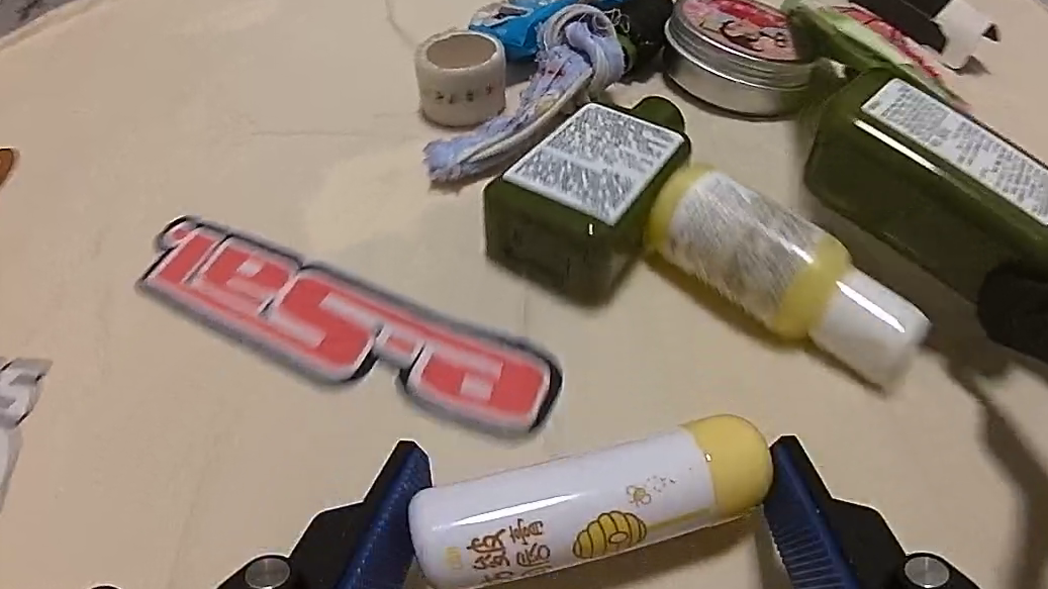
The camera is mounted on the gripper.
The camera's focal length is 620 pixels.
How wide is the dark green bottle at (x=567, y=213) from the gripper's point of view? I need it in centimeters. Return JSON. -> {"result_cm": 4.0}
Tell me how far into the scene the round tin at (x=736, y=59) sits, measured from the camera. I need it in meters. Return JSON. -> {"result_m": 0.228}
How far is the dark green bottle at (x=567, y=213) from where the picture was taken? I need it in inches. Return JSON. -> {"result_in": 6.4}
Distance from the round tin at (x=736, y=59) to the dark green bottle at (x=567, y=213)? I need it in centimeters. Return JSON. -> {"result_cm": 11.5}
